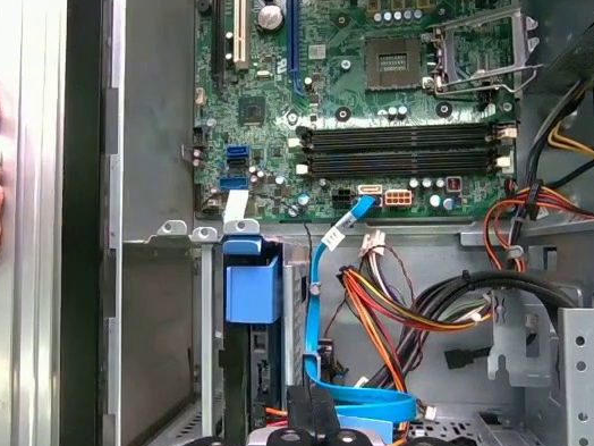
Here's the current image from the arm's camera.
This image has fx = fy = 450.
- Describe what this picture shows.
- It looks down into an open metal computer case with a green motherboard at the top and blue, black, orange and yellow cables below it.
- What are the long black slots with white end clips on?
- The green motherboard.
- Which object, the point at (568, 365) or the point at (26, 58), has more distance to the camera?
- The point at (26, 58)
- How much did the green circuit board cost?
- Can't tell from the photo.
